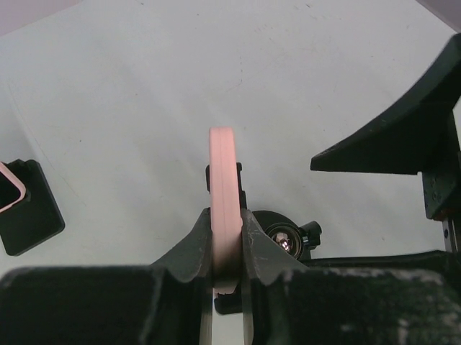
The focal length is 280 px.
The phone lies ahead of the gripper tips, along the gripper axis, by 97mm.
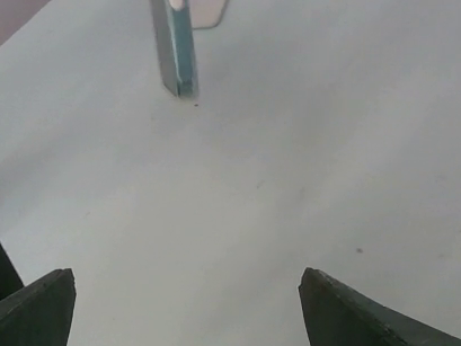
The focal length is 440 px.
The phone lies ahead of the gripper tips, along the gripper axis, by 125mm.
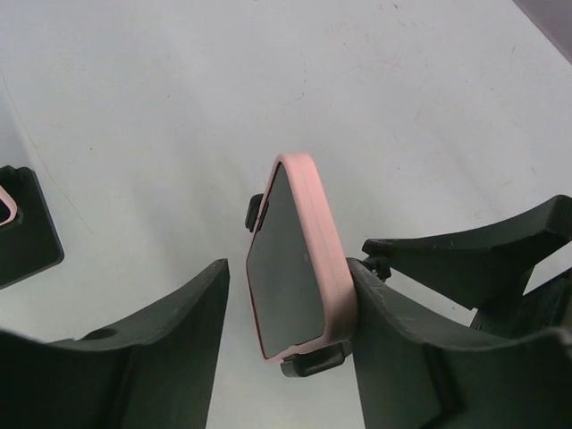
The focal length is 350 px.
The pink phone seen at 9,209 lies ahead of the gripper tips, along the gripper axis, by 109mm.
